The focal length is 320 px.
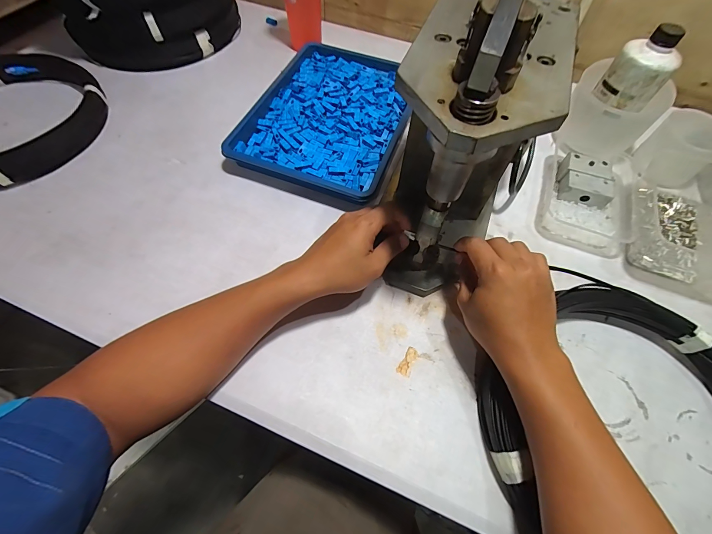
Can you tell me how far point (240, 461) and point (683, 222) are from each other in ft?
3.728

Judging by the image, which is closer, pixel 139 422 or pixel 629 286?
pixel 139 422

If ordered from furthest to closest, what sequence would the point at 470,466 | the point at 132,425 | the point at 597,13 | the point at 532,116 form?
the point at 597,13, the point at 470,466, the point at 132,425, the point at 532,116

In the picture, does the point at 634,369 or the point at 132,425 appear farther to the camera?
the point at 634,369

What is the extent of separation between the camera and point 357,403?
0.338 meters

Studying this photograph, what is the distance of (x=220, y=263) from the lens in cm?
41.6

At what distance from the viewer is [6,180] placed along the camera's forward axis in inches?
17.37

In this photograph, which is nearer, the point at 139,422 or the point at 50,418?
the point at 50,418

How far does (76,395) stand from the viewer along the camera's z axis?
0.269m

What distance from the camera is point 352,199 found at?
44.8 cm

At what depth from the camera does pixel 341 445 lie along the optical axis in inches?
12.48

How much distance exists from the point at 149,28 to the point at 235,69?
0.467 ft

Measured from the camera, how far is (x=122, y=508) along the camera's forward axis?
33.82 inches

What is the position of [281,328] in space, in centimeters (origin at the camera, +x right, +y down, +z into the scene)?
(-8.8, 7.2, 37.5)

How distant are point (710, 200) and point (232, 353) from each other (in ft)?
2.259

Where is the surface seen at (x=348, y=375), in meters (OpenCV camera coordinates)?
(-0.008, 0.120, 0.353)

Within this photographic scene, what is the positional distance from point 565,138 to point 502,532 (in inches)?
21.10

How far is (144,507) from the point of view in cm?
86.7

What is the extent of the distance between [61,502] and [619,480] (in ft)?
1.236

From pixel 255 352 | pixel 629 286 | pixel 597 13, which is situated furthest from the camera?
pixel 597 13

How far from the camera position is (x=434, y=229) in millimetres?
336

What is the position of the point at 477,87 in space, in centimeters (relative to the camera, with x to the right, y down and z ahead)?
(8.2, -12.1, 21.5)

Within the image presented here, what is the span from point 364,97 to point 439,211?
0.325 metres
